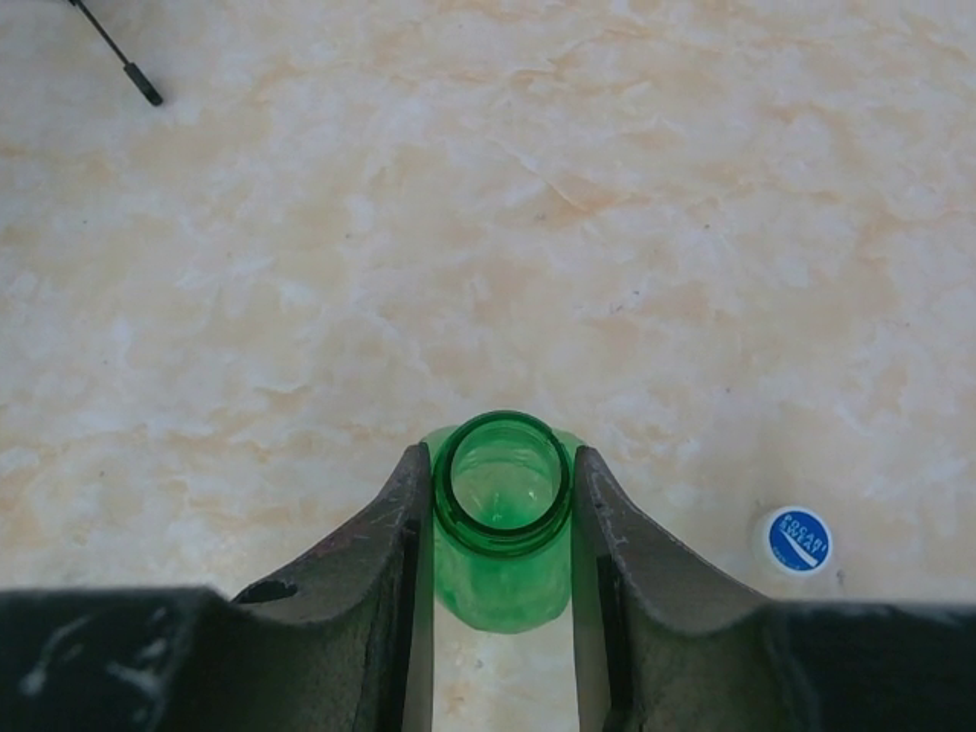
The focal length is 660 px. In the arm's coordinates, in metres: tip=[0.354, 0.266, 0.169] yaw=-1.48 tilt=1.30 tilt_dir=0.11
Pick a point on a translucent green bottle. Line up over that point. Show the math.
Translucent green bottle: at (500, 580)
Where the gripper would land: (511, 461)
Gap right in the image ≈ -0.002 m
Gap up in the image ≈ -0.025 m
Image right, in the arm's axes = (cos(yaw), sin(yaw)) = (cos(-1.48), sin(-1.48)) = (0.091, -0.996)
Image up, in the arm's axes = (-sin(yaw), cos(yaw)) = (0.996, 0.091)
Move = gap right × image right + gap up × image up = -0.002 × (0.091, -0.996) + (-0.025) × (0.996, 0.091) = (-0.025, 0.000) m
Goal = tip + move = (0.354, 0.266) + (-0.025, 0.000) = (0.329, 0.266) m
Length of the move = √((-0.025)² + 0.000²) = 0.025 m
Lined up to begin with (within 0.02 m)? 0.025 ≥ 0.02, so no
